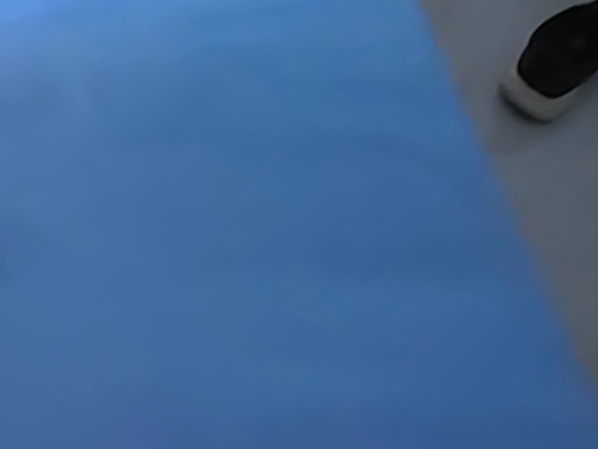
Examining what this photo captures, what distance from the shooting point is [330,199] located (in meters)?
0.469

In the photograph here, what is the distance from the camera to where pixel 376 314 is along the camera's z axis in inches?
17.09

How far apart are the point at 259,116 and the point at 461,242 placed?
14.3cm

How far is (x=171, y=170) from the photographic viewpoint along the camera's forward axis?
480 millimetres

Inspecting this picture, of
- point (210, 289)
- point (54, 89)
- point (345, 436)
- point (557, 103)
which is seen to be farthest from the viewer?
point (557, 103)

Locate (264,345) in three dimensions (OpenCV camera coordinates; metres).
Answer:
(-0.019, 0.065, 0.438)

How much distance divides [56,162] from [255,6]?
164 millimetres

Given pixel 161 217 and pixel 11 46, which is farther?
pixel 11 46

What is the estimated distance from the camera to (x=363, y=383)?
41.8cm

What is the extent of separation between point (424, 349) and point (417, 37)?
206mm

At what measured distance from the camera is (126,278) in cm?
45.5

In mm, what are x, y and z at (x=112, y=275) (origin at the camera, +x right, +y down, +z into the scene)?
(-105, 29, 455)

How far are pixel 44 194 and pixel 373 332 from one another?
8.15 inches

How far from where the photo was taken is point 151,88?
19.93 inches

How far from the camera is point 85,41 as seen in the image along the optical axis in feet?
1.717

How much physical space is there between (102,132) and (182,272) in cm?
10.6

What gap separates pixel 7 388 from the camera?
16.92 inches

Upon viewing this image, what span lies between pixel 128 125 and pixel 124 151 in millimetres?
18

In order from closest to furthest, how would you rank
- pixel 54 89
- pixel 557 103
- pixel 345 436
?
pixel 345 436, pixel 54 89, pixel 557 103

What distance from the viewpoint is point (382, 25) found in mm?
510

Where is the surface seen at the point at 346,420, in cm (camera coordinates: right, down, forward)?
(2.5, 10.0, 41.3)

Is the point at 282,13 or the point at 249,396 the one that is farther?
the point at 282,13
